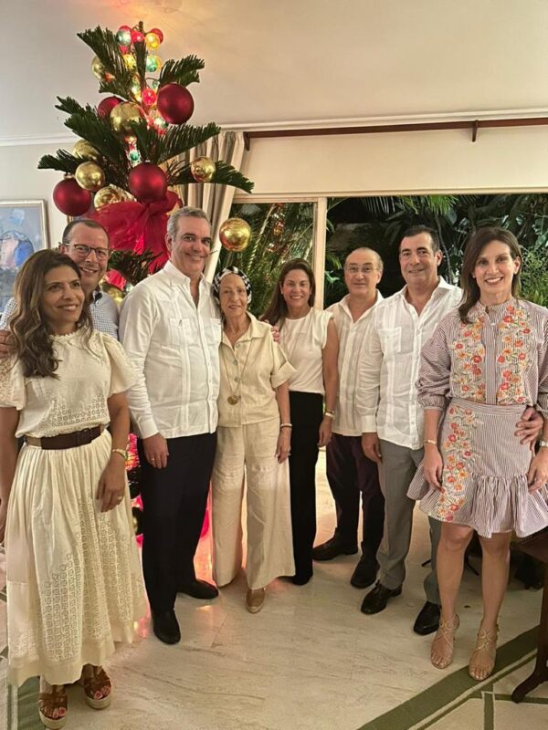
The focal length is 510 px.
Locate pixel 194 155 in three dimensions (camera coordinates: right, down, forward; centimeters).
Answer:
(-65, -171, 412)

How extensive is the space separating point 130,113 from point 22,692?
7.15ft

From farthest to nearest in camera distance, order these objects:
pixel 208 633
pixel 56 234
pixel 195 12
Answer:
pixel 56 234 → pixel 195 12 → pixel 208 633

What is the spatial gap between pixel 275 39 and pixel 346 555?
284 centimetres

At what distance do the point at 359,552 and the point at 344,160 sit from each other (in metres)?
2.91

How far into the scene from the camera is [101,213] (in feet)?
7.29

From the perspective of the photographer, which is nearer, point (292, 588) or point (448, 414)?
point (448, 414)

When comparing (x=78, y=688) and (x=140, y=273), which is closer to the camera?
(x=78, y=688)

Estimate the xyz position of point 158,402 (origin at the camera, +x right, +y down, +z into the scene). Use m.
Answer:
(-0.43, 0.14, 1.87)

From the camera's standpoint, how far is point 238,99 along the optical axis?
3572 mm

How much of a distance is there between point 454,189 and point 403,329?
2.31 metres

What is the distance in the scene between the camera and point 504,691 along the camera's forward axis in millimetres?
1719

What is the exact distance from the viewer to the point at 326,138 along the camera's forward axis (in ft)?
13.0

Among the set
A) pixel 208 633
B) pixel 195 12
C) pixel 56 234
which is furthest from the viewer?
pixel 56 234

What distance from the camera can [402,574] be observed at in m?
2.20

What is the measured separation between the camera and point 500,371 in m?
1.62

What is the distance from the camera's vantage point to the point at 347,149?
155 inches

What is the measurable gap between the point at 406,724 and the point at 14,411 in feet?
5.01

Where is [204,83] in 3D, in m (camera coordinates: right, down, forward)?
(-0.46, -1.87, 3.36)

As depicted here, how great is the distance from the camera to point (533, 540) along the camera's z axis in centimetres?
175

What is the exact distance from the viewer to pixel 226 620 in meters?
2.11

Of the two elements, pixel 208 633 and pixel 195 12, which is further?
pixel 195 12

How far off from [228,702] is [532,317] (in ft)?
5.25
